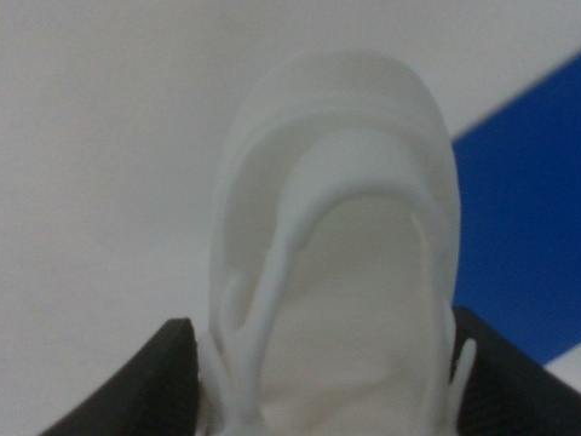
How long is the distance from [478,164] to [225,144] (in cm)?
8.9

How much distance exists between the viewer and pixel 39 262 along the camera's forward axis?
0.206 metres

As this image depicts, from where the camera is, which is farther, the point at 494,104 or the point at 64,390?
the point at 64,390

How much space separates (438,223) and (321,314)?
6.0cm

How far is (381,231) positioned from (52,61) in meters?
0.126

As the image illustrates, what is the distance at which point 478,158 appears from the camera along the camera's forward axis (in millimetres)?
190

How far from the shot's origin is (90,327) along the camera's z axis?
0.687ft

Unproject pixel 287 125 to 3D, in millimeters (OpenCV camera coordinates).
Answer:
(-1, -32, 189)

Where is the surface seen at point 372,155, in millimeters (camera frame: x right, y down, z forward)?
(28, -21, 188)

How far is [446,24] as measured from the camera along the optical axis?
0.183 m

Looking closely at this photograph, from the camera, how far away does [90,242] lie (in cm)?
20.3

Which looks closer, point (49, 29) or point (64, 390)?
point (49, 29)

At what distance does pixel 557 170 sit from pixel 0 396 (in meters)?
0.225

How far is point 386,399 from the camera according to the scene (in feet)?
0.463

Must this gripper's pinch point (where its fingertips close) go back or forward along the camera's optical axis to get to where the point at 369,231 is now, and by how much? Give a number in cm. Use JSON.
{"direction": "forward", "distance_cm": 6.4}

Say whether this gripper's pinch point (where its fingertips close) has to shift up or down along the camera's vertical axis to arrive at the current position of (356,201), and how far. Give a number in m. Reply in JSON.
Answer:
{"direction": "up", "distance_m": 0.035}

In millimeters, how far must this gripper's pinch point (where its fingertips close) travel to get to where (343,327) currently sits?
41

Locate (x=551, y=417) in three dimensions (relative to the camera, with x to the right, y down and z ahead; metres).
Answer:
(0.036, 0.028, 0.075)

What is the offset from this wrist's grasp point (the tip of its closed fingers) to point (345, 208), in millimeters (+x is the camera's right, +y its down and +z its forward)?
(10, -32, 64)

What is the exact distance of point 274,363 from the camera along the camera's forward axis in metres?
0.147

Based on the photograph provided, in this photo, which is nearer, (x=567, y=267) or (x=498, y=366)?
(x=498, y=366)

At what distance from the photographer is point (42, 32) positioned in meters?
0.189

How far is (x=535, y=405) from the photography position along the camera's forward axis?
7.8 centimetres

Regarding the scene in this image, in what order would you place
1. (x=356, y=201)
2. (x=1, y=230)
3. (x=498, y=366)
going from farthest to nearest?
(x=1, y=230) > (x=356, y=201) > (x=498, y=366)

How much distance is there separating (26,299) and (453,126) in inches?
6.64

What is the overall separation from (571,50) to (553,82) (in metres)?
0.012

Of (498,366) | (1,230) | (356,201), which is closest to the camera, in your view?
(498,366)
